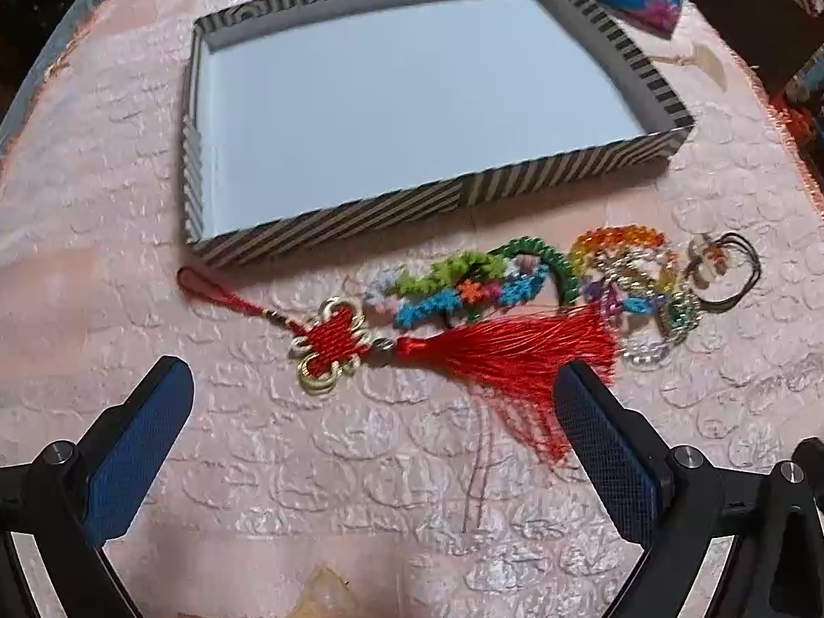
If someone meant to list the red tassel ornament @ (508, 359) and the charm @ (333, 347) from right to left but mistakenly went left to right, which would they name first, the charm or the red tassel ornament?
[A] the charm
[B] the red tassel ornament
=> [A] the charm
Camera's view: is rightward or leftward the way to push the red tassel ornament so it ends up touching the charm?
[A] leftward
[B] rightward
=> [A] leftward
